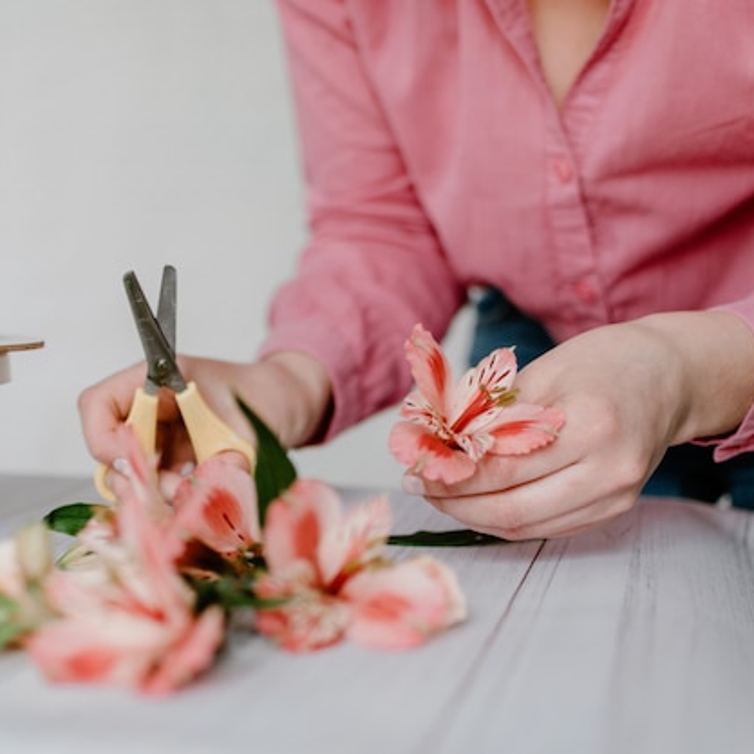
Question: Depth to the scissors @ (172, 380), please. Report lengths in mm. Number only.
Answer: 1006

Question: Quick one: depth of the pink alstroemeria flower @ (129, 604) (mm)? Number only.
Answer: 707

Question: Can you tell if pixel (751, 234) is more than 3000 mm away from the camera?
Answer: No.

